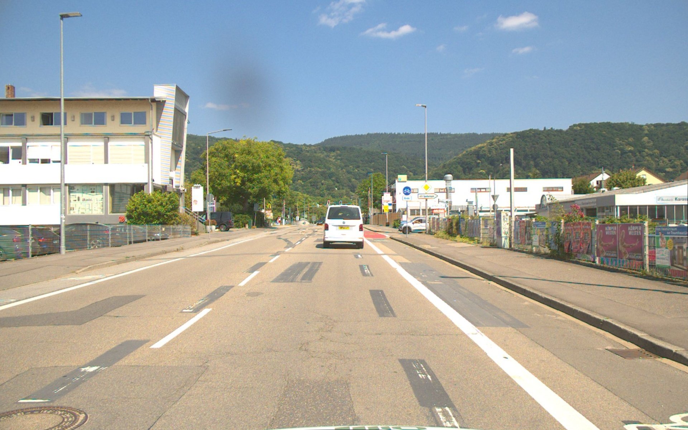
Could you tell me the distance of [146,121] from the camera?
5123 cm

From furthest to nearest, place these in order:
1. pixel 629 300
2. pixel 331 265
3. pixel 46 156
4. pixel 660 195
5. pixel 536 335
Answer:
pixel 660 195
pixel 46 156
pixel 331 265
pixel 629 300
pixel 536 335

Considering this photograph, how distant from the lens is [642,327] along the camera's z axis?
304 inches

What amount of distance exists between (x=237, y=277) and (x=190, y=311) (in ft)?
16.2

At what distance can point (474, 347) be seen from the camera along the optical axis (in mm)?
6955

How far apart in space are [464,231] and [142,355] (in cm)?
2649

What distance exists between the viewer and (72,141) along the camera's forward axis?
49.8 m

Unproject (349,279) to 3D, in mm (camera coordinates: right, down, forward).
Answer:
(-8, 1590, 14262)

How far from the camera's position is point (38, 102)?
5100 centimetres

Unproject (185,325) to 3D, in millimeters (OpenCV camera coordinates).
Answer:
(-2323, 1536, 8203)

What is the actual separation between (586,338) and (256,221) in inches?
2860

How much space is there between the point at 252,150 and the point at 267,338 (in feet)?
224

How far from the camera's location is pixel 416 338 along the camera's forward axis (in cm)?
737

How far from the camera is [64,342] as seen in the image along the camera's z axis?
7.13 metres

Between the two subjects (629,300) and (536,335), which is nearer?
(536,335)

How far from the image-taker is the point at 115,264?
21.1m

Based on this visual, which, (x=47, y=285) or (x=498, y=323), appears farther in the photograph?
(x=47, y=285)

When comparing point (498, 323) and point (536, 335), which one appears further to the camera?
point (498, 323)

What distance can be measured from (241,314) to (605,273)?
869 cm

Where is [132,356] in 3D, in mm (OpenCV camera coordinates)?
(-2383, 1512, 6336)

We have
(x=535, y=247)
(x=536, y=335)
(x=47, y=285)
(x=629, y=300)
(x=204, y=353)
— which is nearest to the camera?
(x=204, y=353)

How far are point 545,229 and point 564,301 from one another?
8709 millimetres

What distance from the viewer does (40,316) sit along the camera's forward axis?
9.27 m
